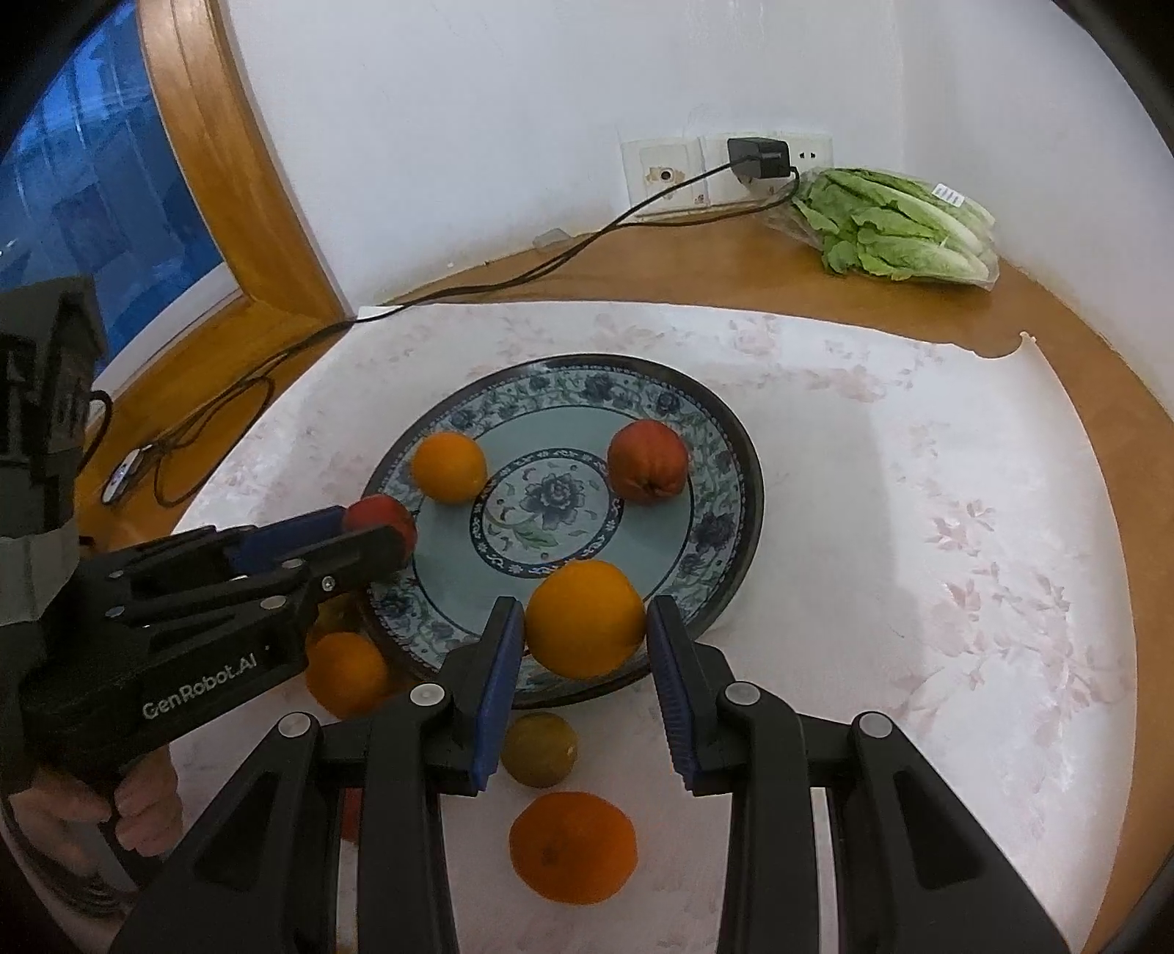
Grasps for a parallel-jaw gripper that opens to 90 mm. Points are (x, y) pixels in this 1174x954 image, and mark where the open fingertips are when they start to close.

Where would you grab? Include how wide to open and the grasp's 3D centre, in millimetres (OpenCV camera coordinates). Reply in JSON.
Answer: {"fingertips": [[586, 489], [714, 474]], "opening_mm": 53, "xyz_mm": [25, -4, 183]}

